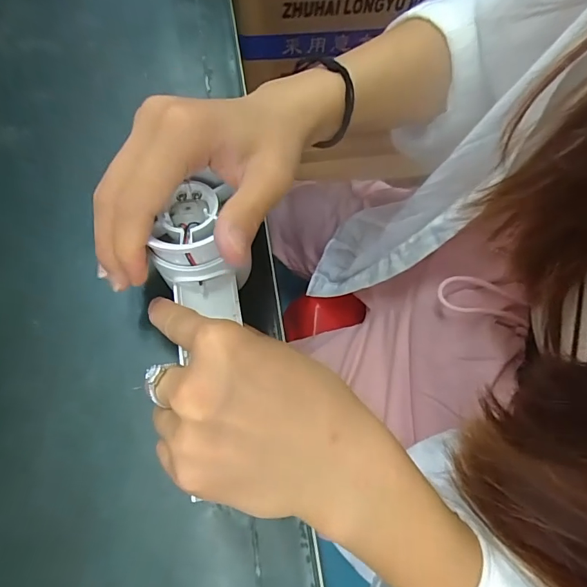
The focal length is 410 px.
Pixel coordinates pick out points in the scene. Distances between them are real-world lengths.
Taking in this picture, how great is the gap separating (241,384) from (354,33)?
0.527 m

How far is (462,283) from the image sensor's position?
0.345 metres

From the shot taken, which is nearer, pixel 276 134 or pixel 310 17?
pixel 276 134

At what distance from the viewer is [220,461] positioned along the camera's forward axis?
0.514 ft

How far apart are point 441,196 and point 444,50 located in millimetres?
96

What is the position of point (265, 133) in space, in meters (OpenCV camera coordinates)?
(-0.014, -0.074, 0.191)

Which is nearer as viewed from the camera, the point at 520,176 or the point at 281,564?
the point at 281,564

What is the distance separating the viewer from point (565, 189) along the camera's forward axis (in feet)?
0.641

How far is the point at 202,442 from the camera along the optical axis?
154 mm

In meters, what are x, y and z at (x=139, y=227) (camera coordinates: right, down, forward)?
(-0.066, -0.028, 0.170)

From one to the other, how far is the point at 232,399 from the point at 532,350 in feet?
0.842

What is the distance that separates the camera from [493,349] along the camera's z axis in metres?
0.320

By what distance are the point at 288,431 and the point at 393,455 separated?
1.93 inches

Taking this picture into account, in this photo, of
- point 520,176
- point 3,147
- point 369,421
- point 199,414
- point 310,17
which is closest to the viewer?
point 199,414

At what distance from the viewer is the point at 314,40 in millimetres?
523

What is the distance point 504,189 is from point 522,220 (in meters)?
0.020

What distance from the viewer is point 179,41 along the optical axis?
13.18 inches

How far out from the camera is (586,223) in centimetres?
18.6

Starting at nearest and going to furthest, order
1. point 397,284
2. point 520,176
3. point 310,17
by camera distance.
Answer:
point 520,176
point 397,284
point 310,17

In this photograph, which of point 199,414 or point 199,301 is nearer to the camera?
point 199,414

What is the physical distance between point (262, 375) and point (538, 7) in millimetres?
245

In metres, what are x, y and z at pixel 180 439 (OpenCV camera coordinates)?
(-0.043, 0.055, 0.155)

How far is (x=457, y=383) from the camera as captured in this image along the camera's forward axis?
34.7cm
